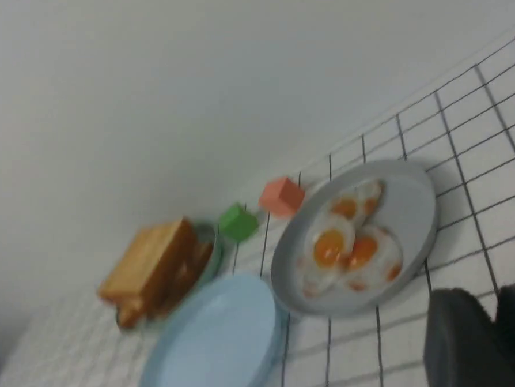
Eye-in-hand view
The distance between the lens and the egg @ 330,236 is 50 cm.
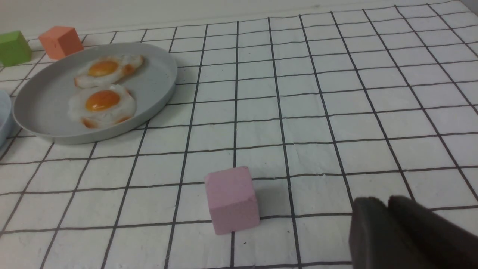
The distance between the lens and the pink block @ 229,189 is 25 cm.
